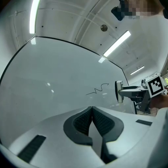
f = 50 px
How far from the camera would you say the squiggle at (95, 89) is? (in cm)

29.9

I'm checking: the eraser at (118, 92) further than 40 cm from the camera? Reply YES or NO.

NO

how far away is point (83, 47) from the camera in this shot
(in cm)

45.1

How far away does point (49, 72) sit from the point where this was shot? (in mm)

223

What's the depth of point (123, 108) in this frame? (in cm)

34.1

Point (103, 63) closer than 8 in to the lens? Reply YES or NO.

NO

